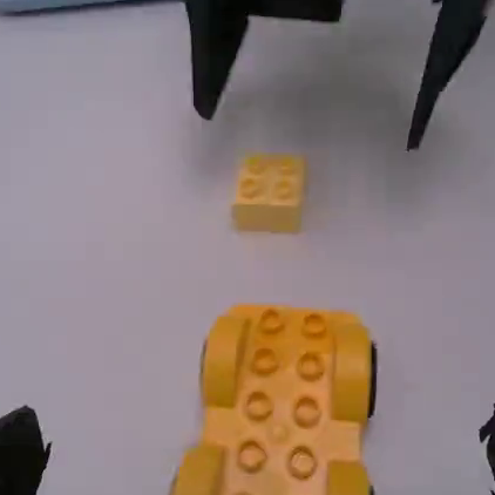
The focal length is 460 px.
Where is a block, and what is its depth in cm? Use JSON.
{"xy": [269, 201], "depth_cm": 21.3}
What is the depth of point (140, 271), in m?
0.217
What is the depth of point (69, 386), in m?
0.184
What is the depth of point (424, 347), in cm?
18.5
